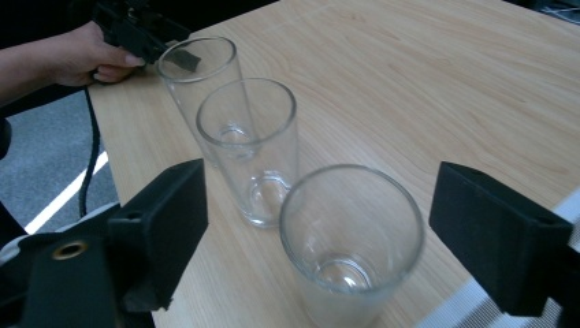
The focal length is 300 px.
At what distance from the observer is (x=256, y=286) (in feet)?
0.732

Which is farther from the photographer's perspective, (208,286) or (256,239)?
(256,239)

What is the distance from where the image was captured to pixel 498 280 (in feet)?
0.239

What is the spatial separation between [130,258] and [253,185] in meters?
0.134

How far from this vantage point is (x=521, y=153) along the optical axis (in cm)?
27.6

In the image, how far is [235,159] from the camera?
0.177 m

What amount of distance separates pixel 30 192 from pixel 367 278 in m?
1.361

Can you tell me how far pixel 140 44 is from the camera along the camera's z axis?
0.354 meters

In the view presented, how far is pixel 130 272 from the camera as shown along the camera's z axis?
67 mm

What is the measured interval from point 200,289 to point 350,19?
0.439 m

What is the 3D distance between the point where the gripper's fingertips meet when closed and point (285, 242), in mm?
33

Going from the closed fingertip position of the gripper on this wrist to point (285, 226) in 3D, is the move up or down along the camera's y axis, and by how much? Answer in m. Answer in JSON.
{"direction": "down", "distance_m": 0.021}

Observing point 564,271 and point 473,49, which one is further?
point 473,49

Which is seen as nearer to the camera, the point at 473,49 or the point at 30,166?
the point at 473,49

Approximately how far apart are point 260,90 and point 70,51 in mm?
310

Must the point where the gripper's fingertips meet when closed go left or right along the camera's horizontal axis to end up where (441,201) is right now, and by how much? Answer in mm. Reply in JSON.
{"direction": "right", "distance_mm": 39}

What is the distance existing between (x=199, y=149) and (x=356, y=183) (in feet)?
0.703

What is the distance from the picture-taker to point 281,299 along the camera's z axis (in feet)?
0.707

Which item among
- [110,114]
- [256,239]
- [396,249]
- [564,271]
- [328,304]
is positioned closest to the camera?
[564,271]

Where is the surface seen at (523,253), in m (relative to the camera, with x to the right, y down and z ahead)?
(0.052, 0.020, 0.066)

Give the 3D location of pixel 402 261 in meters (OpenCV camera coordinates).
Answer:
(0.052, 0.045, 0.137)

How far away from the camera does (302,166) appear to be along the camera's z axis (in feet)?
0.956

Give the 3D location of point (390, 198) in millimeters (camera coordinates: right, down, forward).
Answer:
(49, 17, 145)

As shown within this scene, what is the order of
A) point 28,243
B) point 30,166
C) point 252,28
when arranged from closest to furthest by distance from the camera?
point 28,243
point 252,28
point 30,166

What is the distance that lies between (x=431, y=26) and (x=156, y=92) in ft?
1.318

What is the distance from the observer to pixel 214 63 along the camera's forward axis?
266 millimetres

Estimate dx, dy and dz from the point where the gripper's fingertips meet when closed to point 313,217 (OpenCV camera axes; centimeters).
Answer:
(0.5, 2.4, 5.7)
